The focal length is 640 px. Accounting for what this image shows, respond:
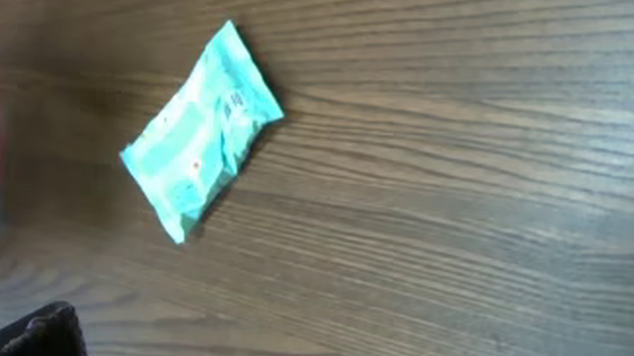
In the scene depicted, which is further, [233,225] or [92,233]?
[92,233]

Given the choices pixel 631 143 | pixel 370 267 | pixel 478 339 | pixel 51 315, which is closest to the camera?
pixel 51 315

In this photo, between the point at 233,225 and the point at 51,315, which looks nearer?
the point at 51,315

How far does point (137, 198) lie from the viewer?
1.650 ft

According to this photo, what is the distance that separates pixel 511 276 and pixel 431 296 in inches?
1.97

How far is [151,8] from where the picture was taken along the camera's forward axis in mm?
494

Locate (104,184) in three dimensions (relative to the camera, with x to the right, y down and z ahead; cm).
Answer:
(-16.4, 0.4, 52.2)

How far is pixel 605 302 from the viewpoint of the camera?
321 mm

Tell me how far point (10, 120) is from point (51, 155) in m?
0.065

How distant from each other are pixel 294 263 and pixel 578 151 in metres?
0.195

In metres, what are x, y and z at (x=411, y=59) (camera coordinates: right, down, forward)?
(0.058, -0.072, 0.378)

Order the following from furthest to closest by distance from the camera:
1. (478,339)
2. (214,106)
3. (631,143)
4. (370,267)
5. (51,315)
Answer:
1. (214,106)
2. (370,267)
3. (478,339)
4. (631,143)
5. (51,315)

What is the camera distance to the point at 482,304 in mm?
358

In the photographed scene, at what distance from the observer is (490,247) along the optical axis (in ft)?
1.161

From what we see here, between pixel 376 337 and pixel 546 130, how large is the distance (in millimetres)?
161

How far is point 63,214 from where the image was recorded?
0.548 metres

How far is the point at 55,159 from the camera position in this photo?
0.553 metres

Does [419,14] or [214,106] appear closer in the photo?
[419,14]

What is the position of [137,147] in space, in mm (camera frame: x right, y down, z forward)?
(-129, -23, 481)

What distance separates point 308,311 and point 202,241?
0.098m

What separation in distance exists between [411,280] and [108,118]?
0.926 feet

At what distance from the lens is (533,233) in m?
0.341

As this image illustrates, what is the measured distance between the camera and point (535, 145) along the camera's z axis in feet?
1.110
